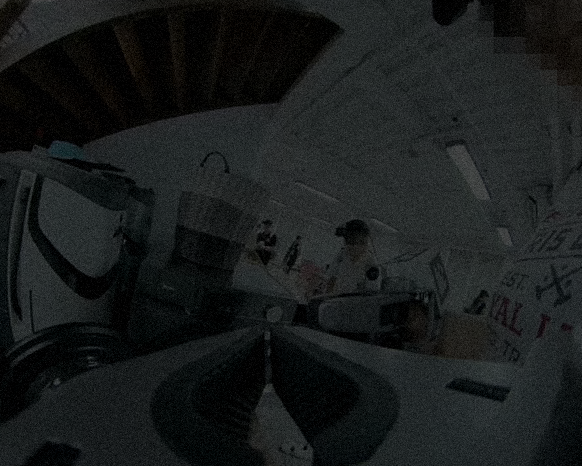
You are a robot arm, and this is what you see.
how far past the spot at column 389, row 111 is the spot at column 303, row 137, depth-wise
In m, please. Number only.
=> 1.09
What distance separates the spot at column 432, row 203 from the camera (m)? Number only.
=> 3.50
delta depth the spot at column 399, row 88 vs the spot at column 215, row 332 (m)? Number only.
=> 0.83
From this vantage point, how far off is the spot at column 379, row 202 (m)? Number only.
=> 4.43
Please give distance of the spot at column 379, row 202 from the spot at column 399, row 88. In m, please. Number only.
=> 3.23
